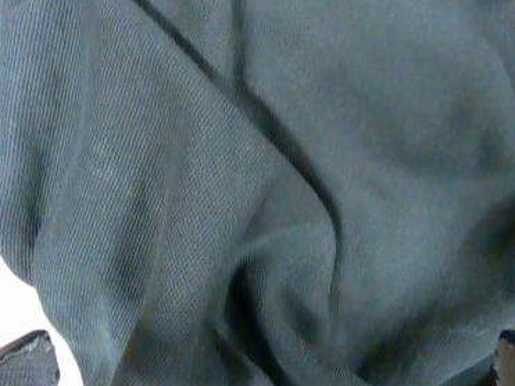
the dark soft knit garment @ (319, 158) approach depth from fingertips (metres) = 0.081
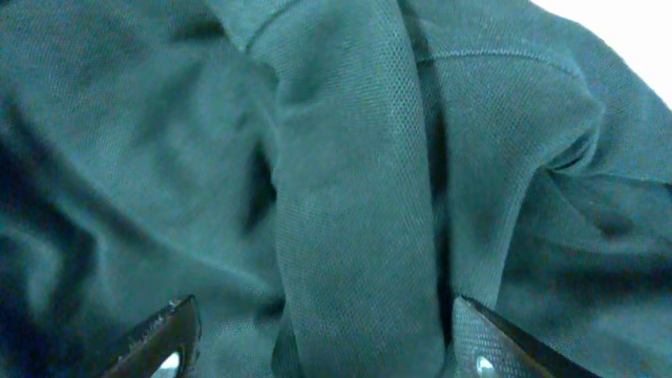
the dark soft knit garment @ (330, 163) approach depth from fingertips (metres) = 0.024
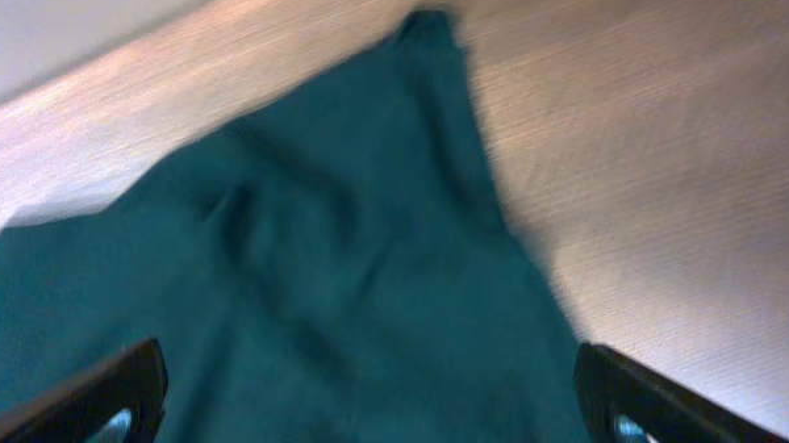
the dark soft knit garment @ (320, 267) approach depth from fingertips (metres) = 0.156
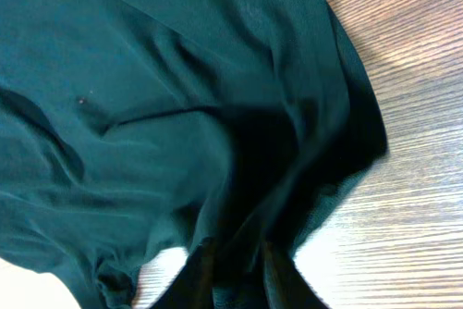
the dark soft knit garment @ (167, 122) approach depth from fingertips (metres) = 0.195
